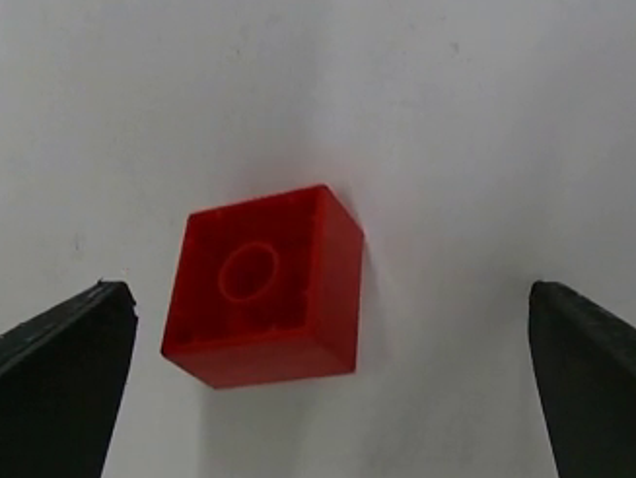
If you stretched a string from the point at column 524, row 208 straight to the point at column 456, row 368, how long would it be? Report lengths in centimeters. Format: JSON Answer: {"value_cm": 4.0}
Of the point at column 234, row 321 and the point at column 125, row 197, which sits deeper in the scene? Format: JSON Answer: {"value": "point at column 125, row 197"}
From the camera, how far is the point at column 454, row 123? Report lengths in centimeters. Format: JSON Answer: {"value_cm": 14.1}
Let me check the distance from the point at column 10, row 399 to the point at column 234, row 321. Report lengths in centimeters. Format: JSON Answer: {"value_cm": 4.6}
